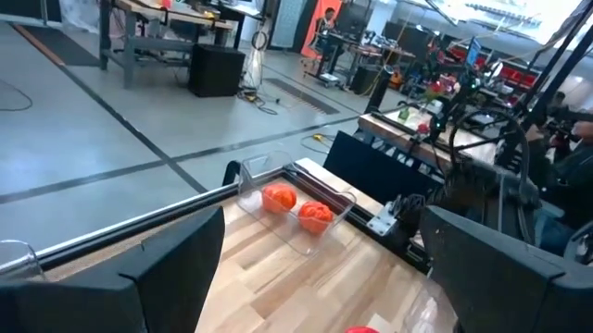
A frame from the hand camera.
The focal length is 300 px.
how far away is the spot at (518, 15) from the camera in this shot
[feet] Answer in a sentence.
Its depth is about 14.2 ft.
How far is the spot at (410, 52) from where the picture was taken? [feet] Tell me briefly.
Looks like 16.4 ft.
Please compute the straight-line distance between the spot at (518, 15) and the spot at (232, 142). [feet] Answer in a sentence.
It's about 14.9 ft.
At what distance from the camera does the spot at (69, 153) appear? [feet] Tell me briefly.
Somewhere near 6.7 ft.
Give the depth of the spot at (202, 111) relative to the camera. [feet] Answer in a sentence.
That's 10.9 ft.
